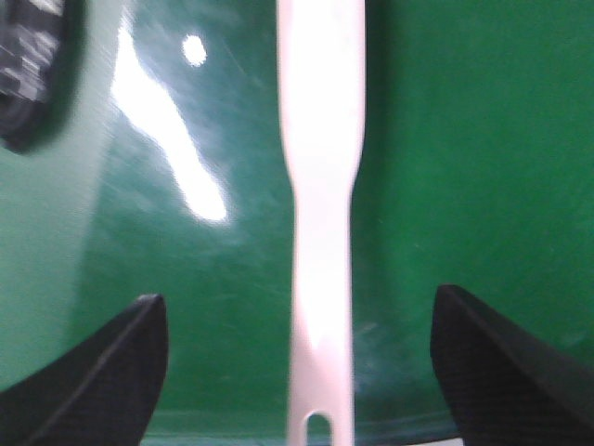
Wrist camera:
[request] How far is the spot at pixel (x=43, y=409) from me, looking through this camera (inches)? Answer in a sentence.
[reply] Measured from the camera, the spot at pixel (x=43, y=409) is 3 inches away.
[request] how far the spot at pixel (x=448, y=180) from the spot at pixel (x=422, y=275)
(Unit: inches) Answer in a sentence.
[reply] The distance separating the spot at pixel (x=448, y=180) and the spot at pixel (x=422, y=275) is roughly 2 inches.
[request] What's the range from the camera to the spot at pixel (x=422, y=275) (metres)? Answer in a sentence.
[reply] The spot at pixel (x=422, y=275) has a depth from the camera of 0.26 metres.
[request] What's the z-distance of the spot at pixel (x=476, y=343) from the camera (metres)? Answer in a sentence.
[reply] The distance from the camera to the spot at pixel (x=476, y=343) is 0.09 metres.
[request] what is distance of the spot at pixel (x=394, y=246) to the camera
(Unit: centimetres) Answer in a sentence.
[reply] From the lens, the spot at pixel (x=394, y=246) is about 26 centimetres away.
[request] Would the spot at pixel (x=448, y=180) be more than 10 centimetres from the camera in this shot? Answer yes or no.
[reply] Yes
